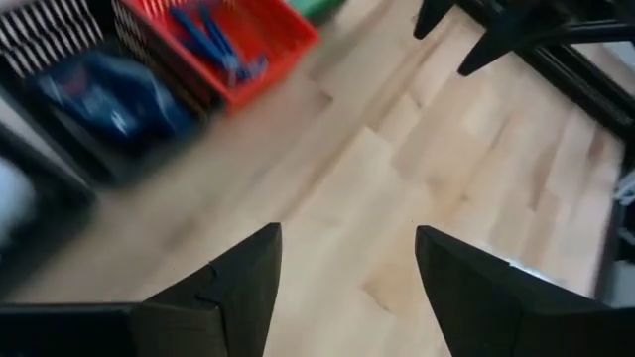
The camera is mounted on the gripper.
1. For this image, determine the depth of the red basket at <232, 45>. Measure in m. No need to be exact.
0.33 m
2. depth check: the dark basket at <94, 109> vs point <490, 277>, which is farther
The dark basket at <94, 109>
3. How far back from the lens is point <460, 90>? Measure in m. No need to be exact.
0.41 m
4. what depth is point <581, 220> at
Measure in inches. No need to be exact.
16 in
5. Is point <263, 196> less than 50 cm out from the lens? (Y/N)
Y
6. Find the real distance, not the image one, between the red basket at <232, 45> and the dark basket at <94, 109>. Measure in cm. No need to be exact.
14 cm
